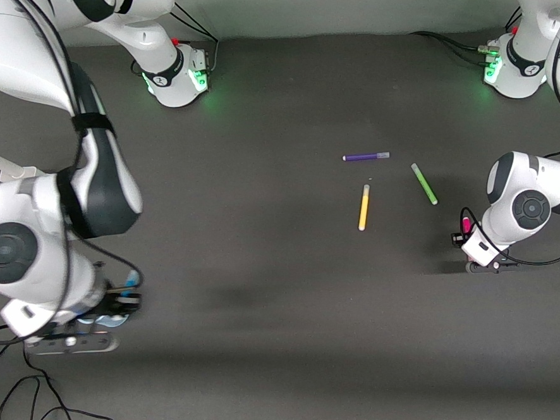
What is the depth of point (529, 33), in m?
1.033
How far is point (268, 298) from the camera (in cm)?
105.1
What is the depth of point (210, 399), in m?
0.974
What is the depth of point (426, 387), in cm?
96.3
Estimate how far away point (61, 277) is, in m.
0.515
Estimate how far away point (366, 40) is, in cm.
131.8
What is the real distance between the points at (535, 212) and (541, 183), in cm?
8.2
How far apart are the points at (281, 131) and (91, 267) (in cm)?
73.1
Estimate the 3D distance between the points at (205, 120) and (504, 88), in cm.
89.6
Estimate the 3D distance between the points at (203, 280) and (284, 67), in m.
0.700
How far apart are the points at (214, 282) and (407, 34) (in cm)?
97.1
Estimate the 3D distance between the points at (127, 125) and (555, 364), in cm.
133.8
